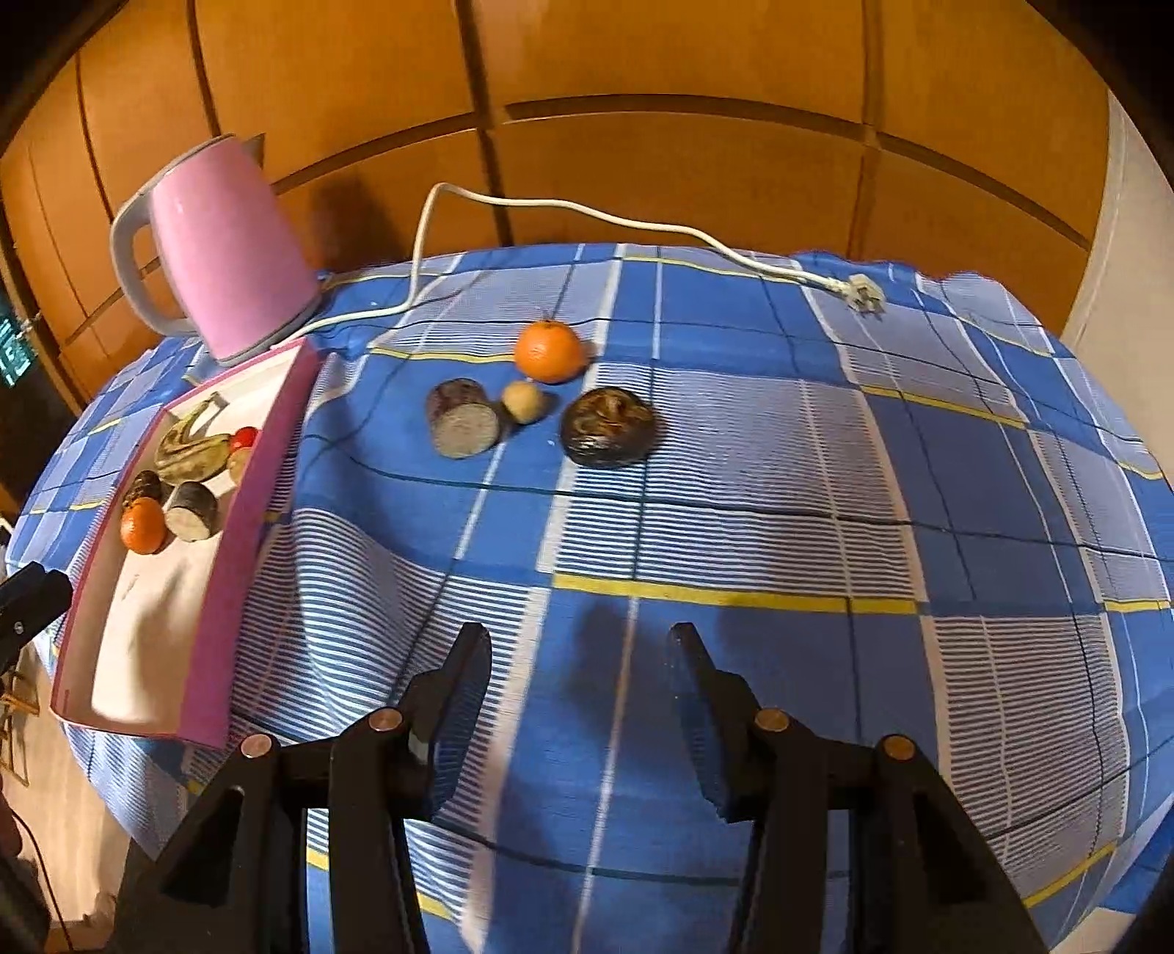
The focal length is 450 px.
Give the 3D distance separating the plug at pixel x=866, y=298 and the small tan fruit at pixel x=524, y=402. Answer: about 30.2 cm
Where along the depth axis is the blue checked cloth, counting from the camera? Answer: about 19.1 cm
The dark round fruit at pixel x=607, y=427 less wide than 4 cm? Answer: no
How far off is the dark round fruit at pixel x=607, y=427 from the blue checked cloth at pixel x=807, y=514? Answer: about 10.2 cm
